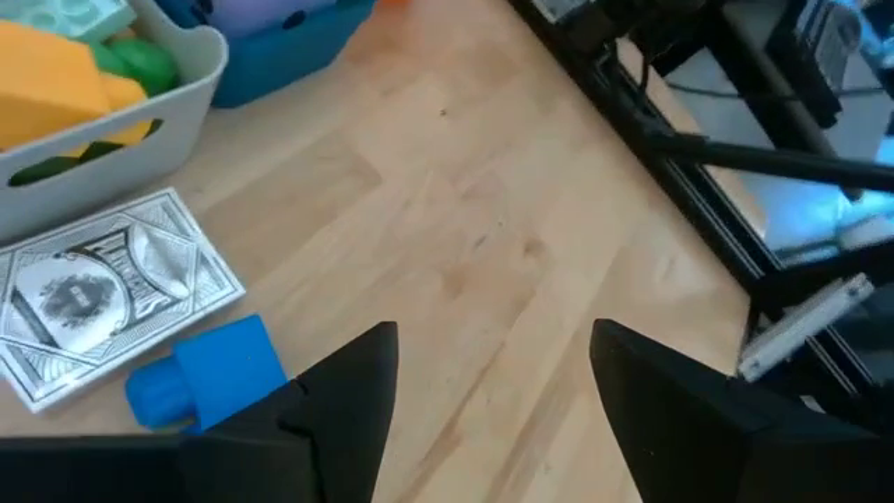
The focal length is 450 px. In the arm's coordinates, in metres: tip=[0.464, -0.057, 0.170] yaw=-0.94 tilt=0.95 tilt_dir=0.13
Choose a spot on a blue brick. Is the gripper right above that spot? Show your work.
Blue brick: pixel (210, 375)
Where the gripper would land: (291, 407)
Gap right in the picture ~ -0.045 m
Gap up in the picture ~ 0.007 m
Picture right, in the arm's axes = (cos(yaw), sin(yaw)) = (cos(-0.94), sin(-0.94)) = (0.590, -0.808)
Picture up, in the arm's axes = (-sin(yaw), cos(yaw)) = (0.808, 0.590)
Move = gap right * picture right + gap up * picture up = -0.045 * (0.590, -0.808) + 0.007 * (0.808, 0.590) = (-0.021, 0.040) m
New position = tip + move = (0.464, -0.057) + (-0.021, 0.040) = (0.443, -0.017) m
Length of the move = sqrt((-0.021)**2 + 0.040**2) = 0.045 m
Lined up (within 0.02 m)? 0.045 >= 0.02, so no
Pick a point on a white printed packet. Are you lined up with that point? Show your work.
White printed packet: pixel (105, 287)
Where the gripper would land: (291, 407)
Gap right in the picture ~ -0.092 m
Gap up in the picture ~ 0.041 m
Picture right, in the arm's axes = (cos(yaw), sin(yaw)) = (cos(-0.94), sin(-0.94)) = (0.590, -0.808)
Picture up, in the arm's axes = (-sin(yaw), cos(yaw)) = (0.808, 0.590)
Move = gap right * picture right + gap up * picture up = -0.092 * (0.590, -0.808) + 0.041 * (0.808, 0.590) = (-0.021, 0.099) m
New position = tip + move = (0.464, -0.057) + (-0.021, 0.099) = (0.443, 0.042) m
Length of the move = sqrt((-0.021)**2 + 0.099**2) = 0.101 m
Lined up (within 0.02 m)? 0.101 >= 0.02, so no
